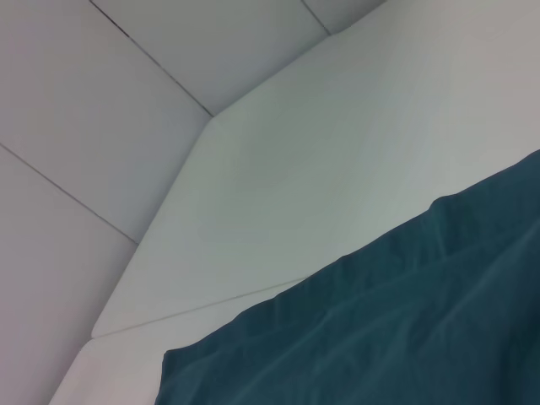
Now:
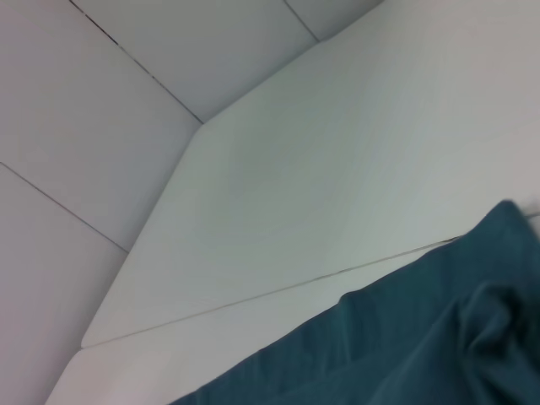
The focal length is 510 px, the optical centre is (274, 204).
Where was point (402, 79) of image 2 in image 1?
[414, 72]
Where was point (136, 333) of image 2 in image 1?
[145, 324]
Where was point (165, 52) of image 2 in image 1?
[176, 45]
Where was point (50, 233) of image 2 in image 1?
[60, 224]
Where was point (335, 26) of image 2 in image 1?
[347, 19]
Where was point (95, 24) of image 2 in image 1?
[107, 16]
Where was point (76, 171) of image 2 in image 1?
[86, 163]
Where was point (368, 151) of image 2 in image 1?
[379, 144]
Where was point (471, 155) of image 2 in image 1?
[484, 148]
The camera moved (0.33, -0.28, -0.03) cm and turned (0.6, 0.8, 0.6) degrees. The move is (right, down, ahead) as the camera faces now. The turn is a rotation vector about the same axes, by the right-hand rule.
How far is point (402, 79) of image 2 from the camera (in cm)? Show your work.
Same point in image 1: (414, 72)
Lens distortion: small
With the camera's turn undone = (414, 72) rotated by (-0.6, -0.8, -0.6) degrees = (405, 77)
Disparity in x = 405 - 402 = 3 px, too small to triangulate
Depth ≈ 65.1 cm
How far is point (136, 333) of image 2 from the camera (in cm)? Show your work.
Same point in image 1: (145, 324)
Lens distortion: small
With the camera's turn undone = (145, 324) rotated by (-0.6, -0.8, -0.6) degrees = (138, 331)
Disparity in x = 138 - 136 = 2 px, too small to triangulate
Depth ≈ 74.7 cm
